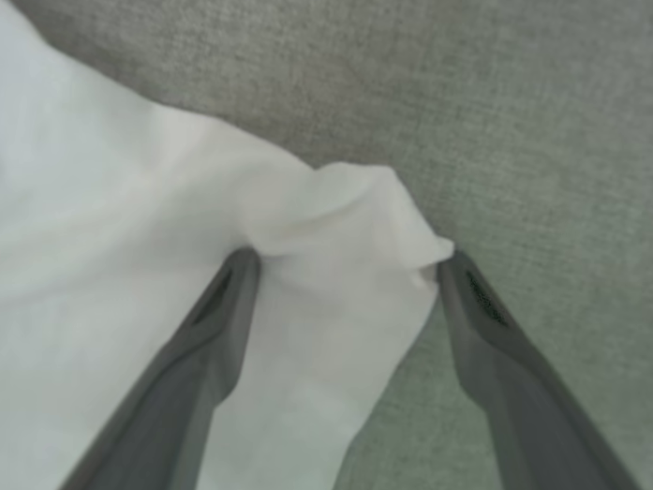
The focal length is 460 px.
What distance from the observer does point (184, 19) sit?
0.088m

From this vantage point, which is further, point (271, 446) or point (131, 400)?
point (271, 446)

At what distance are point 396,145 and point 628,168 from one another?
0.055 metres

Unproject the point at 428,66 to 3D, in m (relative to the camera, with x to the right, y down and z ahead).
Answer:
(0.021, -0.037, 0.093)

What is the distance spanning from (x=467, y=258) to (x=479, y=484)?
0.210 ft

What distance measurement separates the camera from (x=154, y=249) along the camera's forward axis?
0.096 m

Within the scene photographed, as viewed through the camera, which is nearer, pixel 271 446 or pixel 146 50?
pixel 146 50

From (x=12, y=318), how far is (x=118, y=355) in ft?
0.076

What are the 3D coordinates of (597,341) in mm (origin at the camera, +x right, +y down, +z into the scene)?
(68, 24, 111)

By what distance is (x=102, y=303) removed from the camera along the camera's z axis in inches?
3.88

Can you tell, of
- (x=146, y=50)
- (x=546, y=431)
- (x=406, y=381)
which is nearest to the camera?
(x=546, y=431)

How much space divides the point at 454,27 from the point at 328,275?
0.059m

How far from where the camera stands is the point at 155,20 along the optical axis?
87mm

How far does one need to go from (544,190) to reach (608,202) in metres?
0.016

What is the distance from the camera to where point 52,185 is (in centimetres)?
9.0

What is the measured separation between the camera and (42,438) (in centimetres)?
10.2

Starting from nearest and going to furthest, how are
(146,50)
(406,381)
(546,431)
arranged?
(546,431)
(146,50)
(406,381)

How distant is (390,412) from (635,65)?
98 millimetres

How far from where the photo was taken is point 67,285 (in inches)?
3.78

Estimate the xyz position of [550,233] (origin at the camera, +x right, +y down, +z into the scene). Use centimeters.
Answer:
(5.2, -0.3, 10.3)

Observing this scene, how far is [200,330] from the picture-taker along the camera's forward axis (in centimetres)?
8.3

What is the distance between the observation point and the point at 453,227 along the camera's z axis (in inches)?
3.97

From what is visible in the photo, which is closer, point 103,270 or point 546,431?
point 546,431
